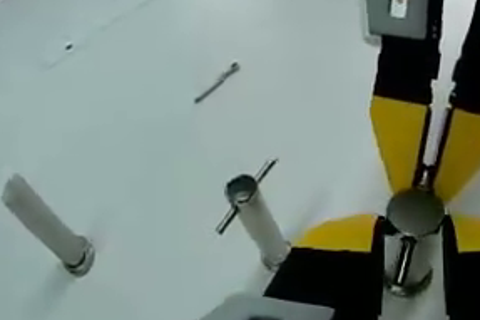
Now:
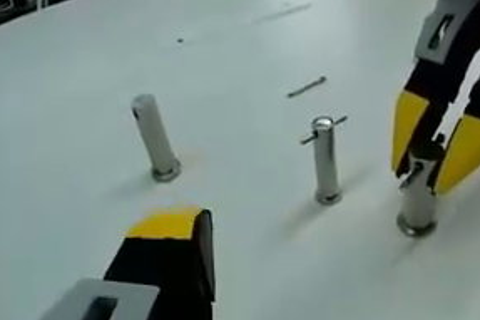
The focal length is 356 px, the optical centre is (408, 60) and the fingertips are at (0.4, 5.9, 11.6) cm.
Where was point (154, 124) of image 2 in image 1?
[37, 210]
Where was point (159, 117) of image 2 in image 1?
[39, 198]
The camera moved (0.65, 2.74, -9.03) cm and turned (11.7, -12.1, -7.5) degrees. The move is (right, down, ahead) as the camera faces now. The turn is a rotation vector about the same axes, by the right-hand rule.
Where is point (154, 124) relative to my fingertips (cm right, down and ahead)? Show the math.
Match in image 1: (37, 210)
Lens distortion: too large to triangulate
Depth ≈ 19.8 cm
Right of the camera ≈ -17.6 cm
Down from the camera ≈ 4.4 cm
From the fingertips = (right, down, depth) - fingertips = (-17.6, 4.4, 19.8) - (0.4, 5.9, 11.6) = (-18.0, -1.5, 8.2) cm
Between the fingers? no
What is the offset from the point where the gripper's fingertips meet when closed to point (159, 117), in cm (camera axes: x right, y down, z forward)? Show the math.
Match in image 1: (39, 198)
Lens distortion: too large to triangulate
Depth ≈ 20.6 cm
Right of the camera ≈ -17.7 cm
Down from the camera ≈ 4.0 cm
From the fingertips = (right, down, depth) - fingertips = (-17.7, 4.0, 20.6) - (0.4, 5.9, 11.6) = (-18.1, -1.9, 9.0) cm
Between the fingers? no
